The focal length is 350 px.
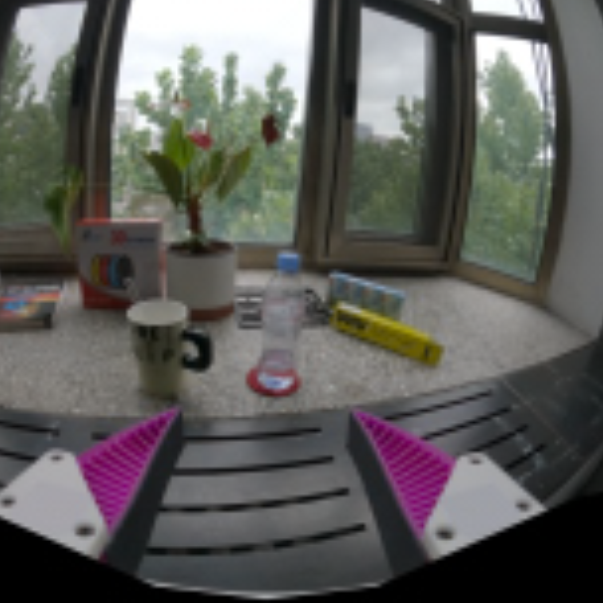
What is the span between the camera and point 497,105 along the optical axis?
1058mm

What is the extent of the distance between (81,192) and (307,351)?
77.8 centimetres

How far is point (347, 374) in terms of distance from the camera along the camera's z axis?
62.2 cm

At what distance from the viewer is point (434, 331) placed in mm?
839

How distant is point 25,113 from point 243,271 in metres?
0.940

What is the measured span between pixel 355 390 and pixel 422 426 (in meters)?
0.135

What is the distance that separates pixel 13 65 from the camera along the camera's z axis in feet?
1.998

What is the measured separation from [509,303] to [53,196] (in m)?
1.433

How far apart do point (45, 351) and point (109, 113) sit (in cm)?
74.8

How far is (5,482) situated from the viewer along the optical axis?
0.830ft

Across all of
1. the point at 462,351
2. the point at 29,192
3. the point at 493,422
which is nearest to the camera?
the point at 493,422

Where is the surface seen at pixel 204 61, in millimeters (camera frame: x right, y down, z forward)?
(-288, -754, 868)

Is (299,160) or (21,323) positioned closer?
(21,323)

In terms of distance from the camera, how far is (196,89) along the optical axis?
2.946ft

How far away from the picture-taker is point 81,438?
14.57 inches

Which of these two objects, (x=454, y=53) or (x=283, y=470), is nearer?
(x=283, y=470)

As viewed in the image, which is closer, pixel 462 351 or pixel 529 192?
pixel 462 351

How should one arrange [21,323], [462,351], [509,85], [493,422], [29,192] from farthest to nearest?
[509,85] → [29,192] → [462,351] → [21,323] → [493,422]

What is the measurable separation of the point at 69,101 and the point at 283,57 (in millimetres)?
695

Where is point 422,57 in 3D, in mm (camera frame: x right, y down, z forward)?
(494, -916, 1020)

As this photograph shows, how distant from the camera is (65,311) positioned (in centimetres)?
69.6

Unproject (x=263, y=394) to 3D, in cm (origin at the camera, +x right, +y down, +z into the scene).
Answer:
(-5.8, 14.9, 53.8)

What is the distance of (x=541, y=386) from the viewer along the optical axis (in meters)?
0.610
